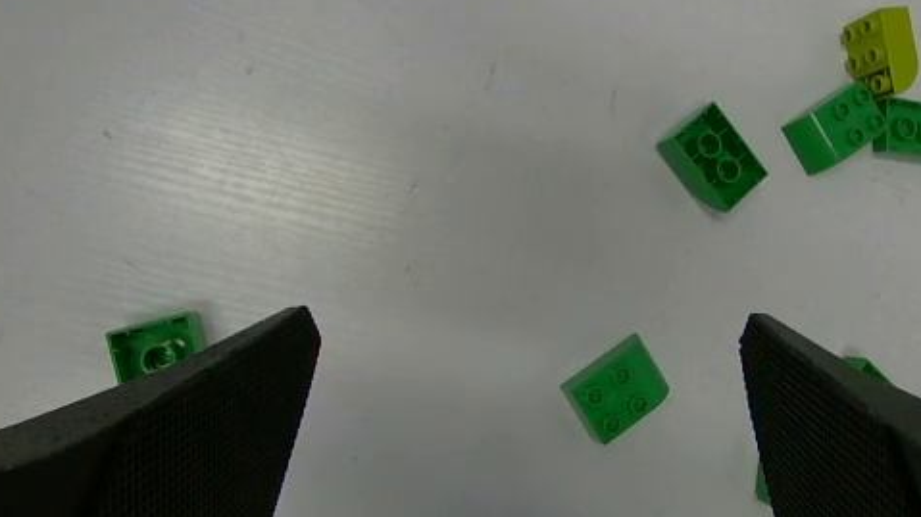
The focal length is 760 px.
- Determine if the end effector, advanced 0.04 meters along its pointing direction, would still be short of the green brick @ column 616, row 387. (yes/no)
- yes
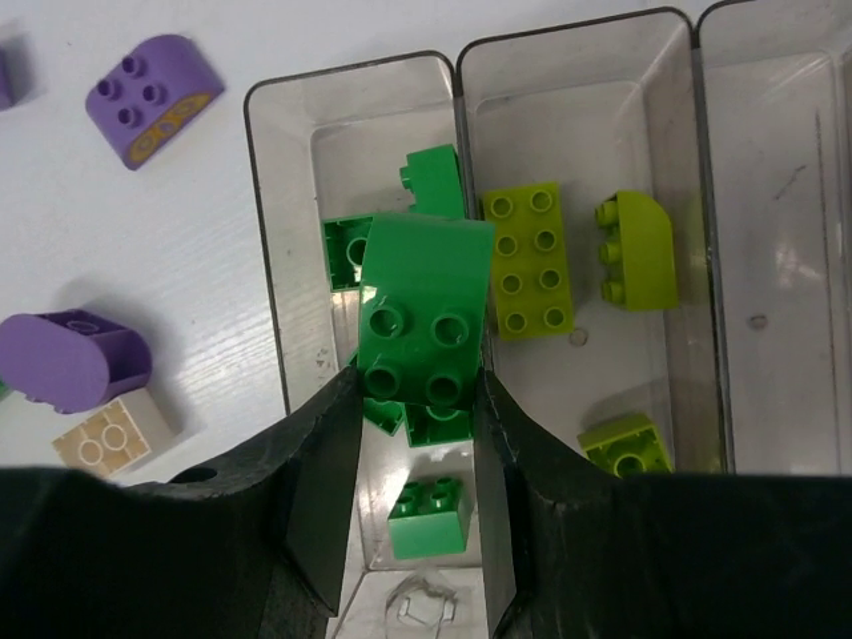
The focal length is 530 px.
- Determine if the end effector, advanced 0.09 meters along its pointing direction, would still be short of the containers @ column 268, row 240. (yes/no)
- no
